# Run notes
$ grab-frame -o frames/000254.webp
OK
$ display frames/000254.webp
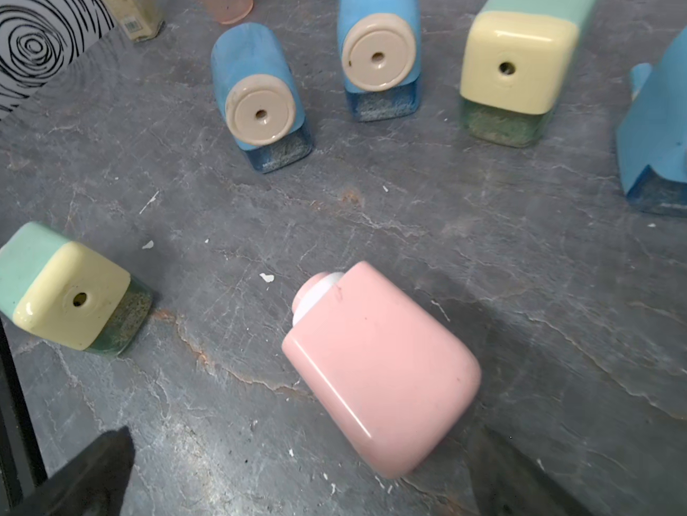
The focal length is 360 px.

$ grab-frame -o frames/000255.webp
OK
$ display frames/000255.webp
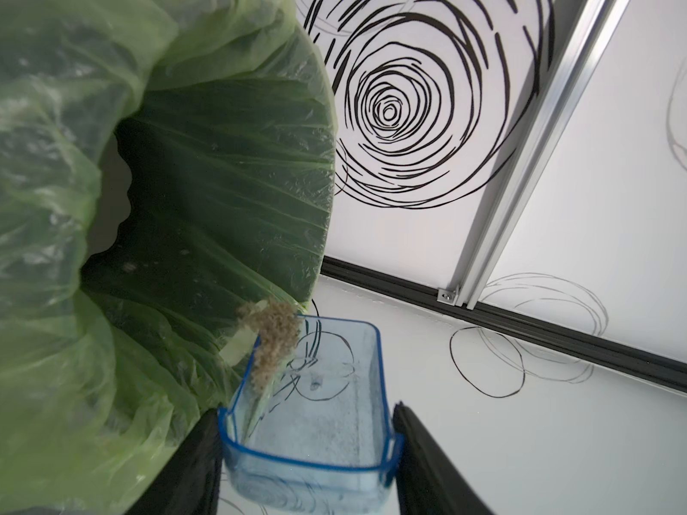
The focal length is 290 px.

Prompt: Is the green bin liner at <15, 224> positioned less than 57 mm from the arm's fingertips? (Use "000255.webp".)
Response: no

